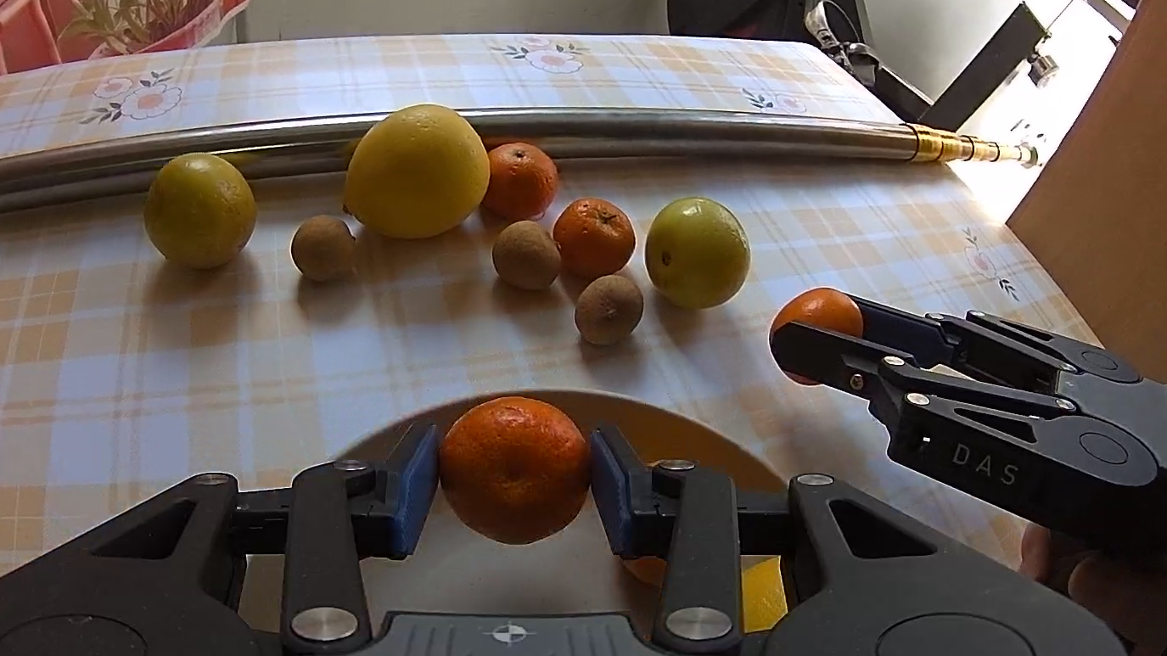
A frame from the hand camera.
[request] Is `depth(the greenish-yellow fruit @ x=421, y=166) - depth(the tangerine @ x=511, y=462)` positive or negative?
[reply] Positive.
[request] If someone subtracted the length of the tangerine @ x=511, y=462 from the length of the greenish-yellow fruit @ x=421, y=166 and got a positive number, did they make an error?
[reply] No.
